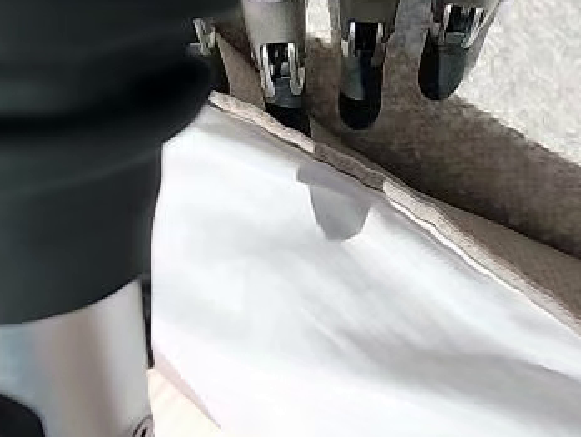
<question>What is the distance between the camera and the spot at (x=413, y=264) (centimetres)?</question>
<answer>Its depth is about 18.4 cm.</answer>
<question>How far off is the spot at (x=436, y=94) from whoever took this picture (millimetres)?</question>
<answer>About 180 mm.</answer>
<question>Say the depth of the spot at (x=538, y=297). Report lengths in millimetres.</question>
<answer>About 158 mm.</answer>
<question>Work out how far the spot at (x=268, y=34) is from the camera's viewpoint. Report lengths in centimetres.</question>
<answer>About 17.1 cm.</answer>
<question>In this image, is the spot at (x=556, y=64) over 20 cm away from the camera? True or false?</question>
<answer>False</answer>
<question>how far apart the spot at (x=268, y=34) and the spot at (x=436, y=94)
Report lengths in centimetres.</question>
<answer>Best guess: 6.0 cm.</answer>
